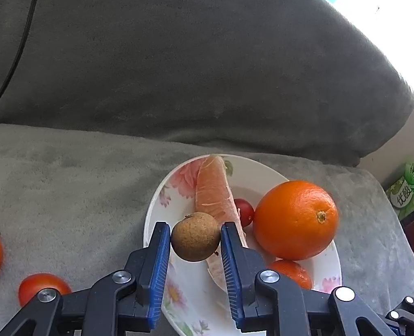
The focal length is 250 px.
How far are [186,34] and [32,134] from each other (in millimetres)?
156

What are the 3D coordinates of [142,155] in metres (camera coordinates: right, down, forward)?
(-0.058, -0.011, 0.219)

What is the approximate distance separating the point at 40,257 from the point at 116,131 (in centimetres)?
15.3

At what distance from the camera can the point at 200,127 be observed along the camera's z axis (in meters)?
0.277

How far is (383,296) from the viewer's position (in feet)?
0.774

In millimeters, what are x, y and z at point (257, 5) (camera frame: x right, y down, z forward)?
(44, -135, 176)

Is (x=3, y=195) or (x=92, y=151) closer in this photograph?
(x=3, y=195)

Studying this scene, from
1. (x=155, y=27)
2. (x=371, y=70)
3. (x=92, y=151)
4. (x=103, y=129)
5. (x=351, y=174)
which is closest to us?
(x=155, y=27)

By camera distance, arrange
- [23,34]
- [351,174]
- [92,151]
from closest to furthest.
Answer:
[23,34], [92,151], [351,174]

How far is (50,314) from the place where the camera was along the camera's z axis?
5.4 centimetres

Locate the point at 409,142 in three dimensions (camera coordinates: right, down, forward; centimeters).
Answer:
(53.2, -6.4, 49.5)

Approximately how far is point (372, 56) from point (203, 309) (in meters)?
0.331

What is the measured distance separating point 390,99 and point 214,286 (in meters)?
0.377

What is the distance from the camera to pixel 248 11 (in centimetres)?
17.9

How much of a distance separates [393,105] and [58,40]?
18.19 inches

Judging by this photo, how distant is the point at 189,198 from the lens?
0.623ft

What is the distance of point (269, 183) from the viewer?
9.28 inches

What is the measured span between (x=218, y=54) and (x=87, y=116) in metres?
0.139

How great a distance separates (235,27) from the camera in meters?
0.189

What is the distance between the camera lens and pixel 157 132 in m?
0.263

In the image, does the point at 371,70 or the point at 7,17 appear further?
the point at 371,70

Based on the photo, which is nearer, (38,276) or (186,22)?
(38,276)

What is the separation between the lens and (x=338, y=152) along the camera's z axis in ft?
1.290
